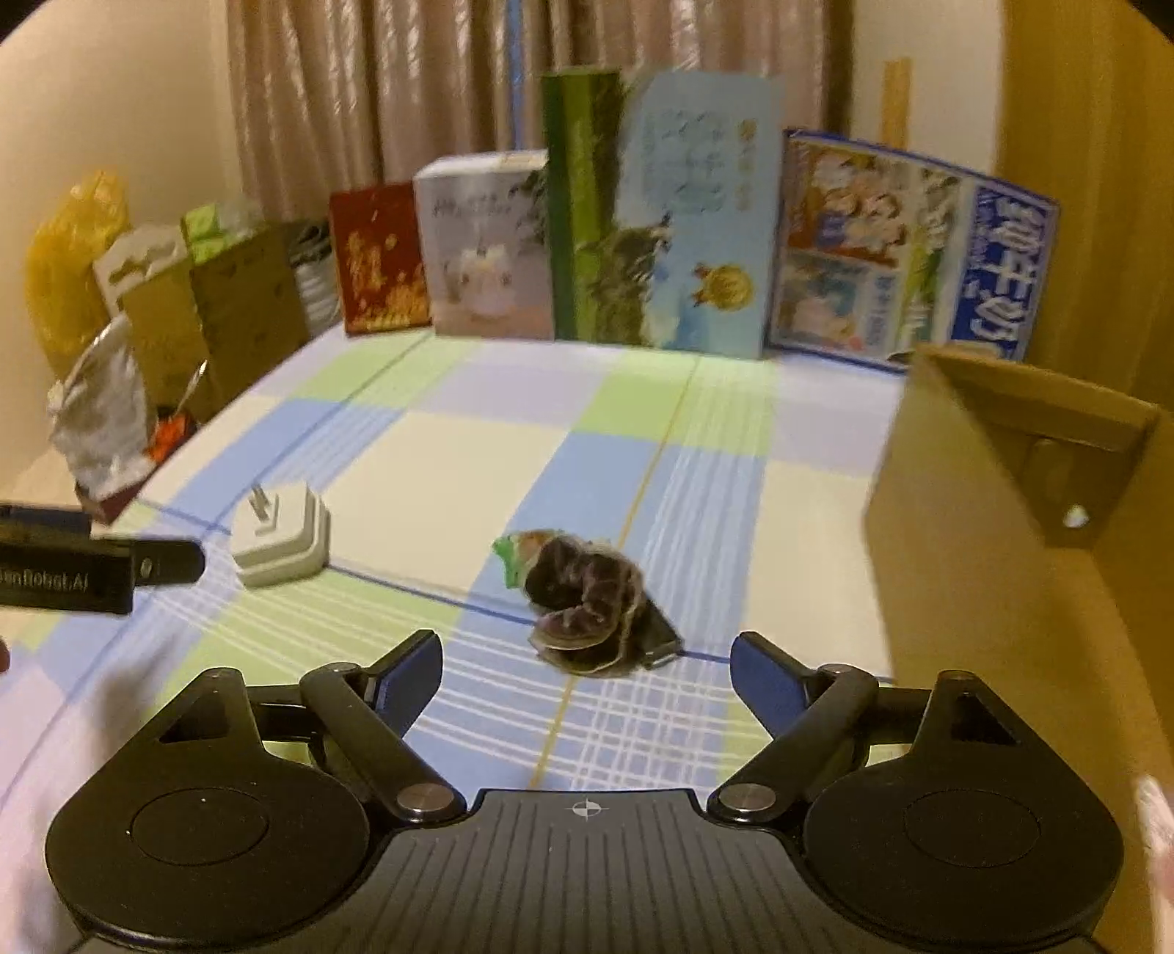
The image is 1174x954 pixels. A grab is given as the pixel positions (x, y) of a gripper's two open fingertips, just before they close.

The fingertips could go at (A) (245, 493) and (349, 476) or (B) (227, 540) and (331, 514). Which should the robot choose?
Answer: B

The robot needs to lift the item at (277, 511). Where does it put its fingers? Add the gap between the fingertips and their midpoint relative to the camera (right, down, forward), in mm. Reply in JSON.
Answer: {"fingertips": [[225, 545], [332, 517]], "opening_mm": 80, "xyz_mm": [-200, 15, 315]}

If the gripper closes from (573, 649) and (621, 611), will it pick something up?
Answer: No

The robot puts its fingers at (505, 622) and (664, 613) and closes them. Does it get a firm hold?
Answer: Yes

